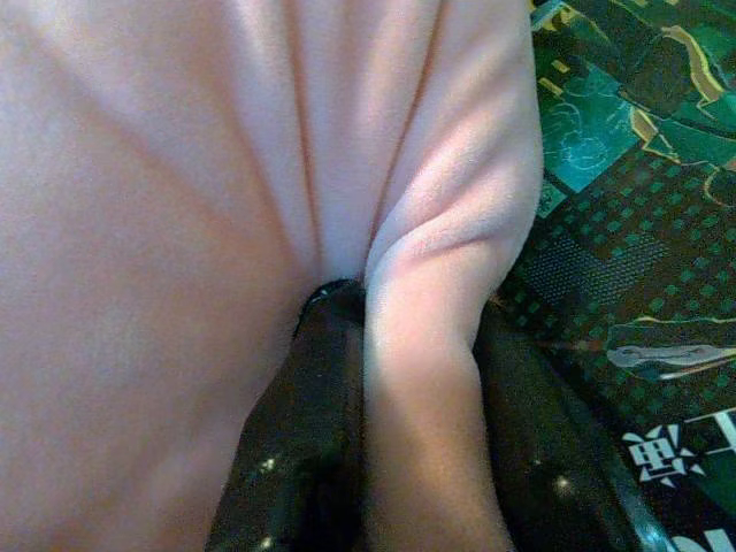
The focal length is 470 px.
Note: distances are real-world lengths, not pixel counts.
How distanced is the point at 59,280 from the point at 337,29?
0.184ft

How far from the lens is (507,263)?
0.091 meters

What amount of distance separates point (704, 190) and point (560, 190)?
0.026 meters

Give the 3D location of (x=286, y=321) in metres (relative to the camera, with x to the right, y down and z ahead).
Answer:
(-0.015, 0.009, 0.087)

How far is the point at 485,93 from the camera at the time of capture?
0.086 meters

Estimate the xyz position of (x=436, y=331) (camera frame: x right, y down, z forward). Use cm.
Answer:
(1.1, 0.9, 7.2)

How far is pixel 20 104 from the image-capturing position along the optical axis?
0.207 feet

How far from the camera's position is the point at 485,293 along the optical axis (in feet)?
0.273

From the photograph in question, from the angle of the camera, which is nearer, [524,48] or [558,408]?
[558,408]

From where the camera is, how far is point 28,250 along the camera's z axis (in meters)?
0.063

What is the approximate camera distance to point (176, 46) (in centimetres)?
7.0

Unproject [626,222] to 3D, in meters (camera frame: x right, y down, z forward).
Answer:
(0.052, -0.010, 0.094)

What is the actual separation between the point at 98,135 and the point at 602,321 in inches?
3.63

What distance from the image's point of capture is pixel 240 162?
0.079 m

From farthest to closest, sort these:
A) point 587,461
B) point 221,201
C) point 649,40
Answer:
1. point 649,40
2. point 221,201
3. point 587,461

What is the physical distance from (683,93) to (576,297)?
0.048 meters

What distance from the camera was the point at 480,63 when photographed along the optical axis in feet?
0.277

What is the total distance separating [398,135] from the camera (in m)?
0.083

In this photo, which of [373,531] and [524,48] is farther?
[524,48]

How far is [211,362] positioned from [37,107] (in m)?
0.044

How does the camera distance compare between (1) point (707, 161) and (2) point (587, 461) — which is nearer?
(2) point (587, 461)

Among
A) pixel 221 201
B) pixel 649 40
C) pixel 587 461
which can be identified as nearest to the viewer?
pixel 587 461

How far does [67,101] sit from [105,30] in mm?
11
